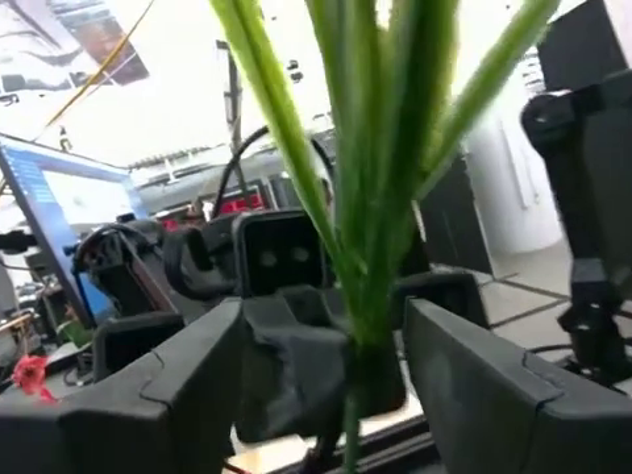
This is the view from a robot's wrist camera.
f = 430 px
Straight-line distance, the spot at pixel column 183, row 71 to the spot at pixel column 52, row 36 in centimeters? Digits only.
113.2
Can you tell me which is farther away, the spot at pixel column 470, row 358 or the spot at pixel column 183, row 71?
spot at pixel column 183, row 71
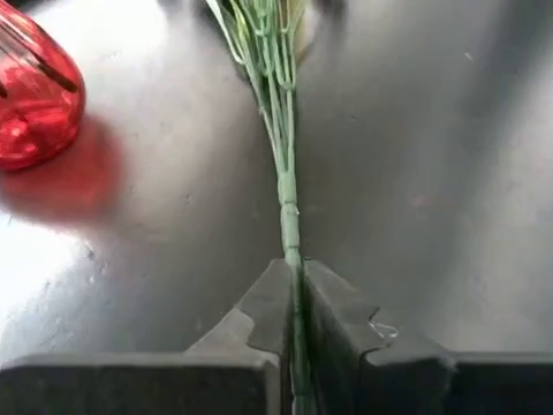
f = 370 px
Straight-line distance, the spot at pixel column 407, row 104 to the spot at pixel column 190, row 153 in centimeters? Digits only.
9.5
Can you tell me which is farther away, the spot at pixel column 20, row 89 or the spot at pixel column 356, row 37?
spot at pixel column 356, row 37
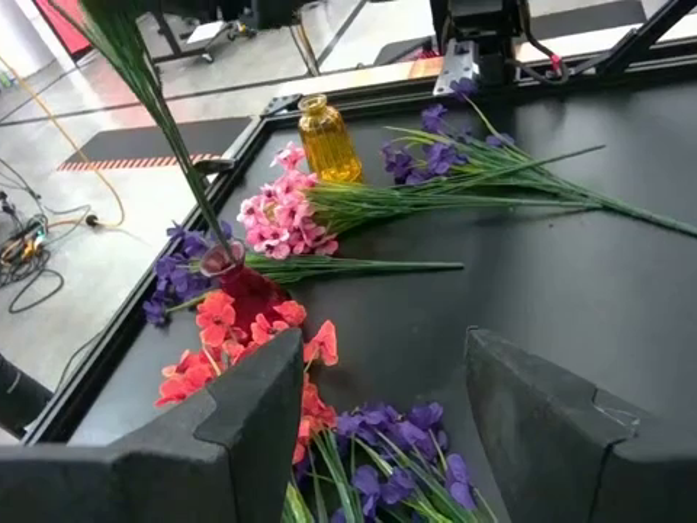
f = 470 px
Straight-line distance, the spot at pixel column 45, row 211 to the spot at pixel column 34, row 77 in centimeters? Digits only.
305.7
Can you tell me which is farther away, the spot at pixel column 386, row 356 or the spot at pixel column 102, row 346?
spot at pixel column 102, row 346
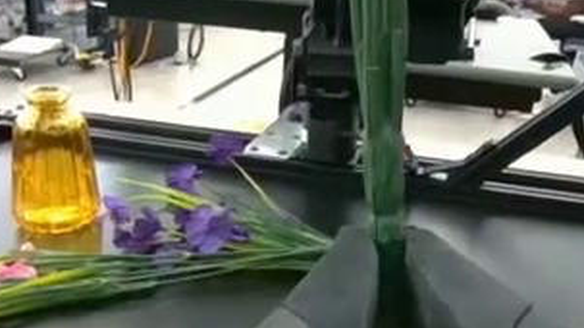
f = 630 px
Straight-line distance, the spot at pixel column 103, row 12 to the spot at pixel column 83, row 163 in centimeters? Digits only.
59.5
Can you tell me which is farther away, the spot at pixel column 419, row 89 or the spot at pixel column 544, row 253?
spot at pixel column 419, row 89
